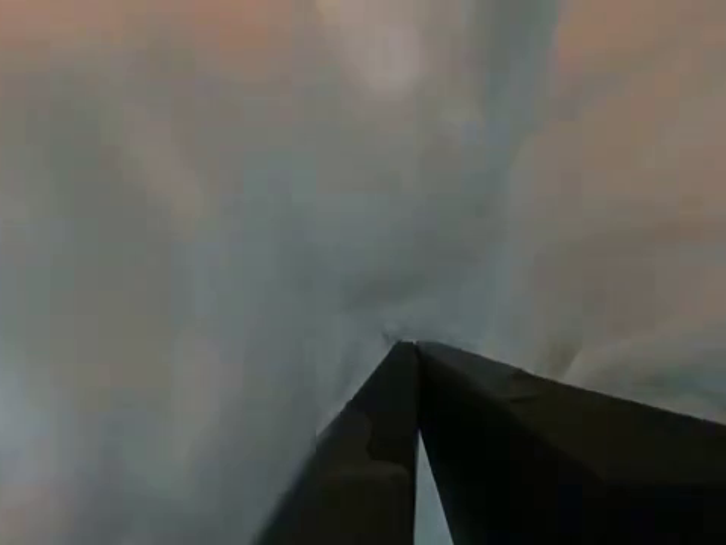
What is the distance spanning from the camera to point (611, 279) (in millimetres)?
185

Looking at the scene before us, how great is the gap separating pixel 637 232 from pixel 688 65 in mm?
61

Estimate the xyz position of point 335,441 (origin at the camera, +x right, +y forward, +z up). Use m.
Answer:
(-0.004, 0.065, -0.022)

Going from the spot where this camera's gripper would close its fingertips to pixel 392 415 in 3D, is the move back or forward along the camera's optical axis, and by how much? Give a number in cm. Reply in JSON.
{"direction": "back", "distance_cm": 3.8}

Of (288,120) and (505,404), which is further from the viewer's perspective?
(288,120)

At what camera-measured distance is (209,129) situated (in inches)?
7.45

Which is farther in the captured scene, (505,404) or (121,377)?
(121,377)

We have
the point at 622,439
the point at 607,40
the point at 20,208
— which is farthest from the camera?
the point at 20,208

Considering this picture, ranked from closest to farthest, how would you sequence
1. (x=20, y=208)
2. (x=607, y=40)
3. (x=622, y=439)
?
(x=622, y=439) → (x=607, y=40) → (x=20, y=208)

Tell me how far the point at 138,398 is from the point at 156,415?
10 mm

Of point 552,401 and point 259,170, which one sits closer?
point 552,401

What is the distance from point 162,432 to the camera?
0.207m

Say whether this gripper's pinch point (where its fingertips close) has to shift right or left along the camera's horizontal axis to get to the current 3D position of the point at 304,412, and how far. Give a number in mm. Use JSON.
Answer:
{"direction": "left", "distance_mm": 35}

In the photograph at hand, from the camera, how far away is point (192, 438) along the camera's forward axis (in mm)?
206

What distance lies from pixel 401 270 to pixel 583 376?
3.25 inches

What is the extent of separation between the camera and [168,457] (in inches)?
8.20

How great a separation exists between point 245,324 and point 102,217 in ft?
0.237

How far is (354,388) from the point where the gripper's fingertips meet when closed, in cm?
9.4

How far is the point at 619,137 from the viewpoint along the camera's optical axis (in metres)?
0.178

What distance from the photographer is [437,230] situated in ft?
0.616

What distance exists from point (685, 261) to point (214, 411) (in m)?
0.195

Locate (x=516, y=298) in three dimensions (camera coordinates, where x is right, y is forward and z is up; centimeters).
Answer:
(5.9, 18.8, -1.0)

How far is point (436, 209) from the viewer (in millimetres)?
187

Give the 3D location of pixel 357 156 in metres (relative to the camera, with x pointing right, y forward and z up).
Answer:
(-0.002, 0.187, 0.044)

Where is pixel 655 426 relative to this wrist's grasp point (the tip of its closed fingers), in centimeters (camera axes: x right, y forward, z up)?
(2.4, -5.0, 0.0)

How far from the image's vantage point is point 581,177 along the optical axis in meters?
0.181

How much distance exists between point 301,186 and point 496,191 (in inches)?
2.93
